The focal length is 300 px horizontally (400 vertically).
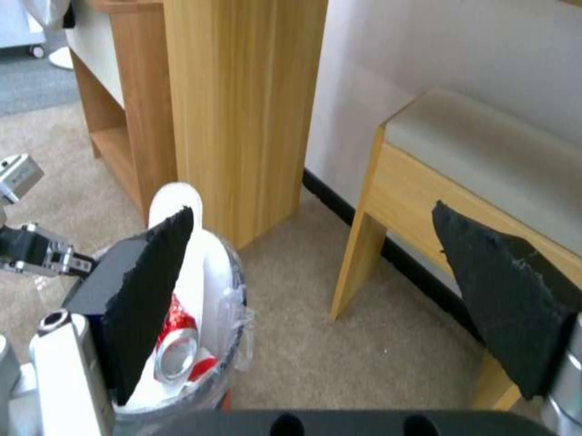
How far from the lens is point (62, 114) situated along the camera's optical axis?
1084 millimetres

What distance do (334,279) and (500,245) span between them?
27.36 inches

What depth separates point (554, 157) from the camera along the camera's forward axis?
463 millimetres

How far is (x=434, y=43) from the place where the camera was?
0.626 meters

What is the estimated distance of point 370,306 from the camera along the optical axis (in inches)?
29.16

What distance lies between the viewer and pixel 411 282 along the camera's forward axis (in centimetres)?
80.9

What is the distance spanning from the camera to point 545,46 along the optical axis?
0.509 metres

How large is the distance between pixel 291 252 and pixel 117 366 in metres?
0.733

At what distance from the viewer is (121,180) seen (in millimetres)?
796

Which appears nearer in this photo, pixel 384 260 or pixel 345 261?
pixel 345 261

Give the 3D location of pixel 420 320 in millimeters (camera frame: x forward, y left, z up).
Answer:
(735, -320, -187)

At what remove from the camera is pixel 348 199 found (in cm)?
91.1

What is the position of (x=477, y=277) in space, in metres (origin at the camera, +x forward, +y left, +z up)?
(0.095, -0.060, -0.014)

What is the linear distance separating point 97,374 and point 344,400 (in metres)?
0.597

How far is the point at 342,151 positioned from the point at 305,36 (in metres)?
0.300

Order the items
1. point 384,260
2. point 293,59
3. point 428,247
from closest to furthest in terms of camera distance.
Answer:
1. point 428,247
2. point 293,59
3. point 384,260

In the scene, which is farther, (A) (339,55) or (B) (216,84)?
(A) (339,55)

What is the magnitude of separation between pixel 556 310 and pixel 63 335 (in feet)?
0.363

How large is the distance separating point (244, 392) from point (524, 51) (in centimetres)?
70.5

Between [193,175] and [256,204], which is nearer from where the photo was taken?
[193,175]

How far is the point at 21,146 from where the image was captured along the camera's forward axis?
936 millimetres

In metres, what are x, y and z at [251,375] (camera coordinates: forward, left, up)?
(0.595, 0.083, -0.235)

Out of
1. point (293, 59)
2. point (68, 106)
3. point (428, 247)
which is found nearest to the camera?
point (428, 247)
